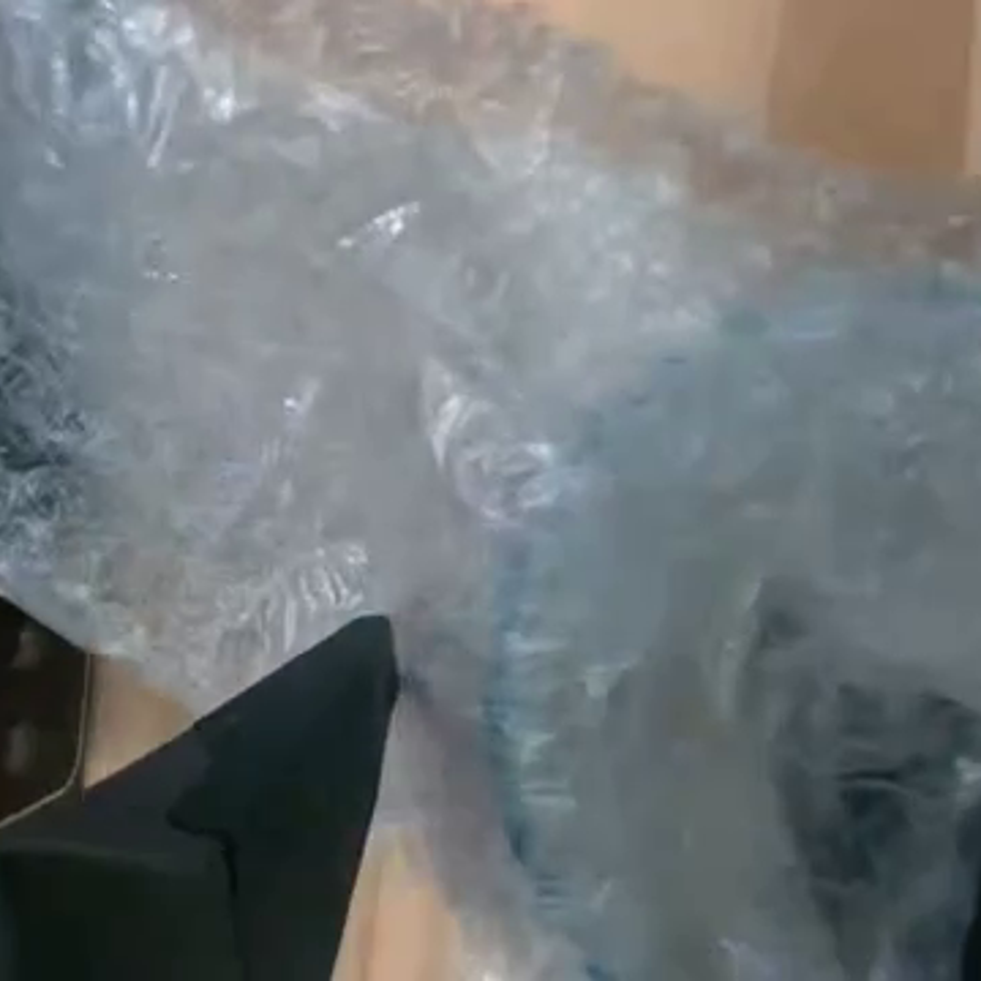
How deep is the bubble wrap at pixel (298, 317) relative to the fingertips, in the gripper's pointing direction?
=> 7.2 centimeters
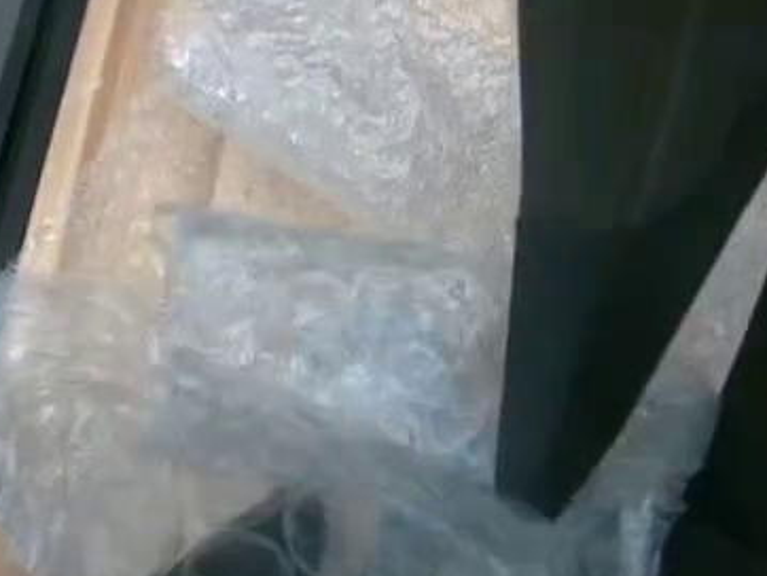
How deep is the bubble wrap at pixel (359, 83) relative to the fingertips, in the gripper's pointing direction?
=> 15.3 centimeters
